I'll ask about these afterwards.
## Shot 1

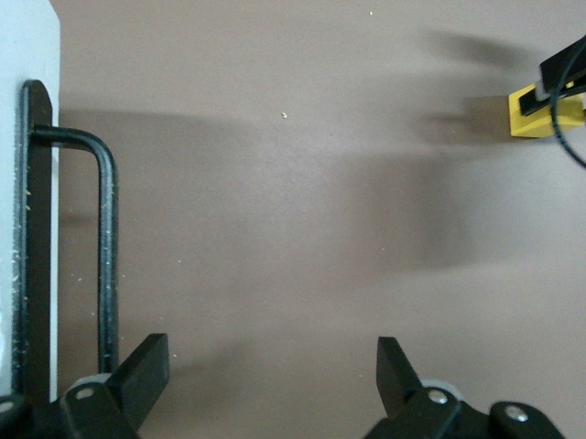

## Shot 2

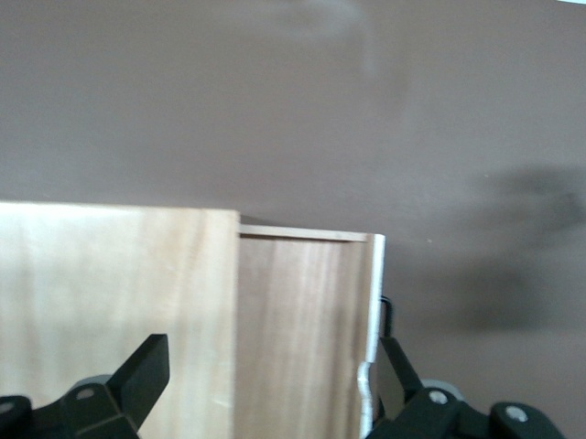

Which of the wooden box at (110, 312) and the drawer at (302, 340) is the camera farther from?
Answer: The drawer
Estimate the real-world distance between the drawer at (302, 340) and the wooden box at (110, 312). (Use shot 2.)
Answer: 230 mm
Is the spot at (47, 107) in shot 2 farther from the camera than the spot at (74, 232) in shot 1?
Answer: Yes
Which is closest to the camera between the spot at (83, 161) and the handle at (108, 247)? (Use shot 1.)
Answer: The handle at (108, 247)
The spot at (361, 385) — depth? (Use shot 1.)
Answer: 342 mm
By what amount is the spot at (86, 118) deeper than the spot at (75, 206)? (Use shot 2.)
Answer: 200 mm
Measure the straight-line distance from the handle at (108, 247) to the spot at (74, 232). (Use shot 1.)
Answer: 161 mm
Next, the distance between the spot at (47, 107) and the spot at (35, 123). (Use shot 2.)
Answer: 29 mm
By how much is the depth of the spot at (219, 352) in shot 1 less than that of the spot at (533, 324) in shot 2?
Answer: 298 mm
